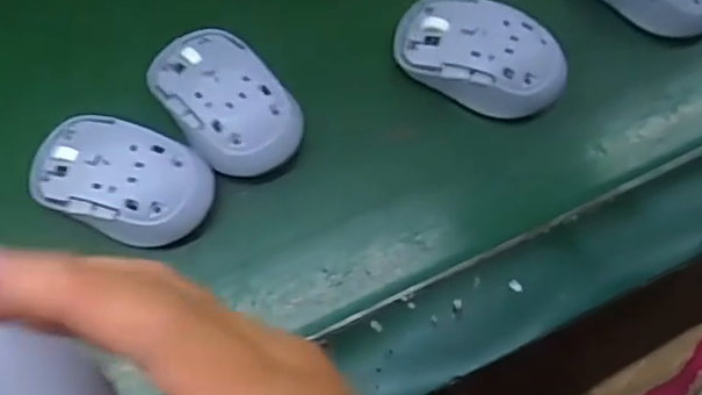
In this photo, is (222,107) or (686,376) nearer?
(222,107)

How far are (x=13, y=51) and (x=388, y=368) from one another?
0.317 metres

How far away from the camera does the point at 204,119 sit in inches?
14.49

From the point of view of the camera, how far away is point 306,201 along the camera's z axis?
39.9 cm

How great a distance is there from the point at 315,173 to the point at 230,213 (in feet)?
0.186

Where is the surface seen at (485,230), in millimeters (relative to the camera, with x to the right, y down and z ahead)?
(77, 19, 381)

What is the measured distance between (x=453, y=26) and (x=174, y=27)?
0.591ft

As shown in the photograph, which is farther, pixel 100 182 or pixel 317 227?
pixel 317 227

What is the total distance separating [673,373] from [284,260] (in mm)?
360

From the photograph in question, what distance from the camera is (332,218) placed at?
393mm

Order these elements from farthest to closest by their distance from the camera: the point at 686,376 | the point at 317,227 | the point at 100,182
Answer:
the point at 686,376, the point at 317,227, the point at 100,182

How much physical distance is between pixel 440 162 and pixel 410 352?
0.371 feet

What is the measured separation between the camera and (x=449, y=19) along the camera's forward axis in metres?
0.397

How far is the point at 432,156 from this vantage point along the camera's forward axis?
397mm

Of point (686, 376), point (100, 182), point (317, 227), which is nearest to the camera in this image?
point (100, 182)

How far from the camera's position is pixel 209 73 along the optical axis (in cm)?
37.5

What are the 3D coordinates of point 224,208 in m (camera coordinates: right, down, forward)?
(-0.074, 0.007, 0.392)

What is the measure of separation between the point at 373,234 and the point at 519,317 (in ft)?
0.306

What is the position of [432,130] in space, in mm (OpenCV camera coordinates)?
(49, -40, 401)

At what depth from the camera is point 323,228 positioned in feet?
1.282

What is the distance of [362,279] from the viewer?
0.372 m

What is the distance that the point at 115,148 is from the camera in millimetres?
360

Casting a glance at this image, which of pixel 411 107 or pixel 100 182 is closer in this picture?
pixel 100 182
